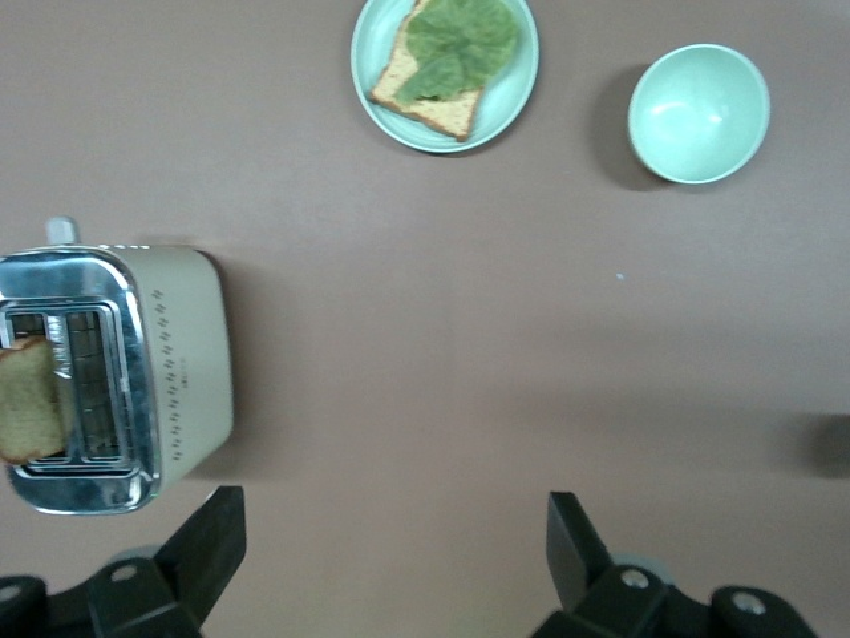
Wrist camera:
Question: Should the arm shift up or down, in the image from its camera, to be aimed at the toaster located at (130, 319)?
Answer: I'd say up.

Question: How far must you still advance to be level with the toaster?
Answer: 11.6 inches or so.

